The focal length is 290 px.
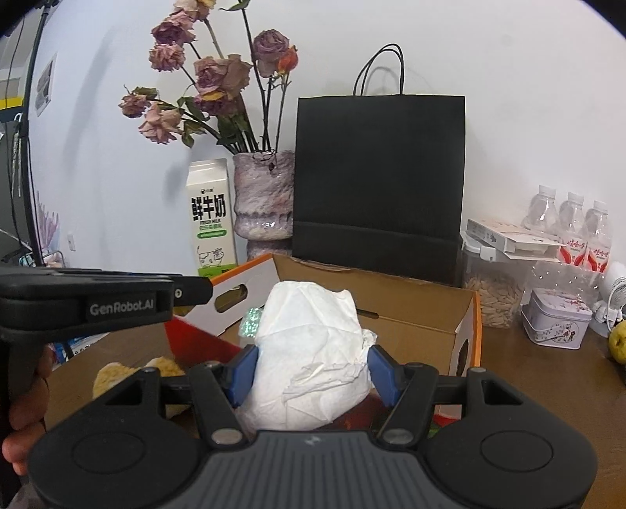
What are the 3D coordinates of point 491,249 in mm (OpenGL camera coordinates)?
(234, 45, -334)

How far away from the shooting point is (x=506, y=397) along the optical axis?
68 mm

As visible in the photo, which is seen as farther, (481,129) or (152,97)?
(152,97)

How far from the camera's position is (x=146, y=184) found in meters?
0.71

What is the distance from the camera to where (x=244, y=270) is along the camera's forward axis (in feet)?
1.39

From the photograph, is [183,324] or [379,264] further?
[379,264]

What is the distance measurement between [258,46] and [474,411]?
42.5 cm

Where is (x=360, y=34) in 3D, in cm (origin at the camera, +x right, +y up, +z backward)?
(8.4, 45.0, -38.0)

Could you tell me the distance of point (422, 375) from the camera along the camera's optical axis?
0.09m

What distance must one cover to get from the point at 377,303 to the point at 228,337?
214 mm

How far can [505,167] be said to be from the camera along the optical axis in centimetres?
38.1

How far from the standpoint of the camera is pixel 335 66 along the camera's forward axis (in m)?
0.42

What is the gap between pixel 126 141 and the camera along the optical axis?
0.69m

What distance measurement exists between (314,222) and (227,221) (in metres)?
0.15

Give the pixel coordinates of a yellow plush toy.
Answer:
(117, 378)

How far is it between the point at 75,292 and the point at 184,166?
689mm

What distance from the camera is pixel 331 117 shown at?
0.37 metres
